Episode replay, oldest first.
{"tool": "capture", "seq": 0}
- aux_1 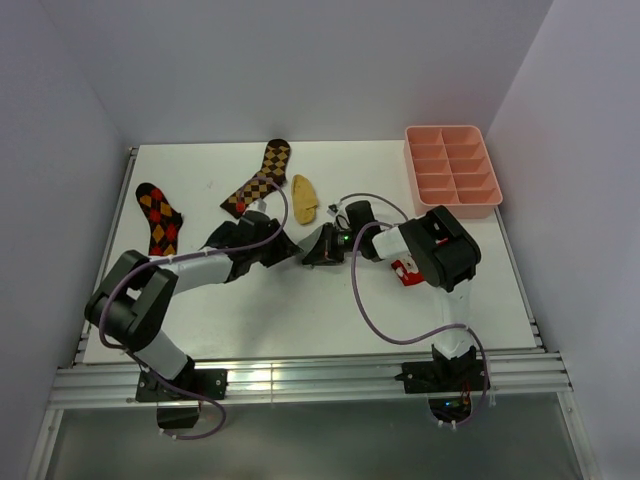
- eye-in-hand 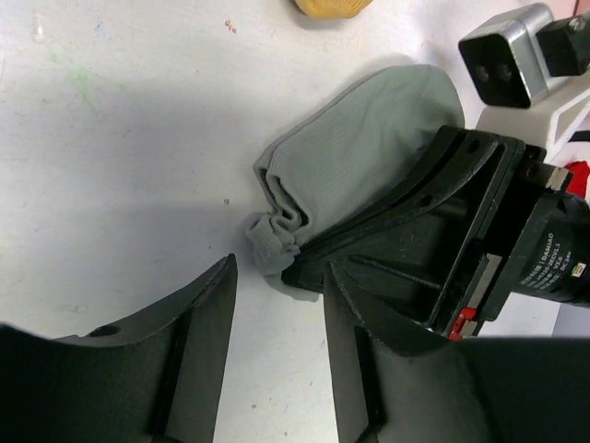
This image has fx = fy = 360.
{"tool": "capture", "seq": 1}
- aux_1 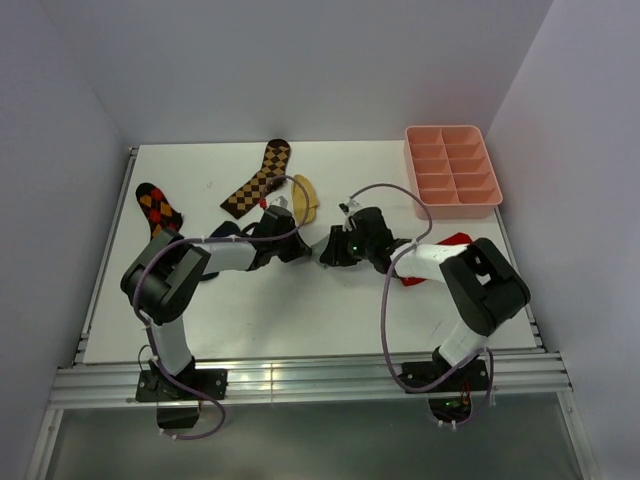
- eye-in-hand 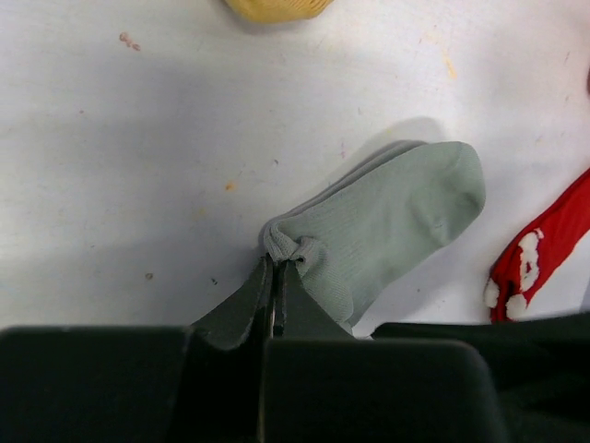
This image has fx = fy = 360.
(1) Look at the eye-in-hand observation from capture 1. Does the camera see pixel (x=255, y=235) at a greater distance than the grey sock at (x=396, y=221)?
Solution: no
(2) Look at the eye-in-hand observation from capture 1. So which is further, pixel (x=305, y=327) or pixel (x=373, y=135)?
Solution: Pixel (x=373, y=135), by depth.
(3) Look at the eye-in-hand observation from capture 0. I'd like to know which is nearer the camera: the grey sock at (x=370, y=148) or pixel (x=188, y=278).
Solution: Pixel (x=188, y=278), by the look of it.
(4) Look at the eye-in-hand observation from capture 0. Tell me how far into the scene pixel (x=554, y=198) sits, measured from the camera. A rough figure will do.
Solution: 16 cm, roughly.
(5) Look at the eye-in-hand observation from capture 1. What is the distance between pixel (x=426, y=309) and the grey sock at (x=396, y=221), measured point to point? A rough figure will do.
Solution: Around 10 cm.
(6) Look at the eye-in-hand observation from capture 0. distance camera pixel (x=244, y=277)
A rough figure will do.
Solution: I'd say 19 cm.
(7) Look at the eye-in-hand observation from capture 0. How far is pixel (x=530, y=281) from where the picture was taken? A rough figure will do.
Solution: I'd estimate 18 cm.
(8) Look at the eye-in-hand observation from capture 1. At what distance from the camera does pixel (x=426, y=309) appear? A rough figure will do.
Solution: Approximately 25 cm.
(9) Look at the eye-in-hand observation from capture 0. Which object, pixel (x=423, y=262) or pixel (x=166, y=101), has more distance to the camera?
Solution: I'd go with pixel (x=423, y=262).
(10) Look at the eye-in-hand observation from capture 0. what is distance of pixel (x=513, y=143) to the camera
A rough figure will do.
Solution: Somewhere near 16 cm.
